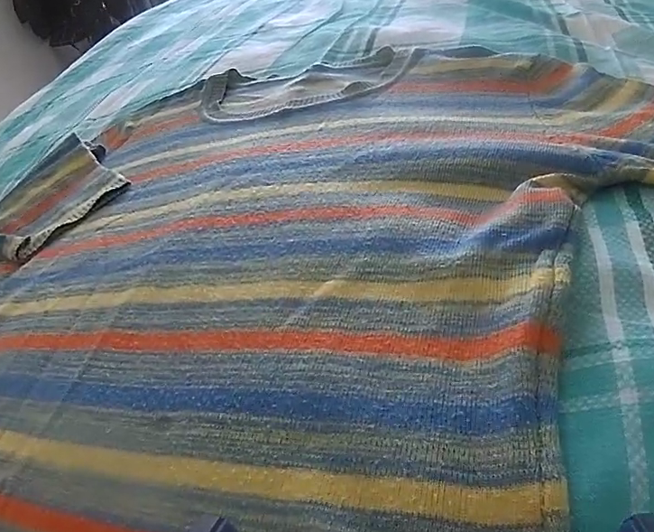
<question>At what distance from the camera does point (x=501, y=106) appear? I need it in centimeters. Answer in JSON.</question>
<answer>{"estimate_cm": 32.3}</answer>
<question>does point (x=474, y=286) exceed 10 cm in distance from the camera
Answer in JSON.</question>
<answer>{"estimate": true}</answer>
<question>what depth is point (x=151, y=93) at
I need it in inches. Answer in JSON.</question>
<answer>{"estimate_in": 22.0}</answer>
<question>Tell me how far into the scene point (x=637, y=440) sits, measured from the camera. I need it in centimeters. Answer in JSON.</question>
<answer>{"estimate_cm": 12.6}</answer>
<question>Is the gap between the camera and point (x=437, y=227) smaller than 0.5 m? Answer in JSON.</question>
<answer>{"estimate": true}</answer>
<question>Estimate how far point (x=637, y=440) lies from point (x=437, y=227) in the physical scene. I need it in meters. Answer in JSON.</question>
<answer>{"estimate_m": 0.121}</answer>
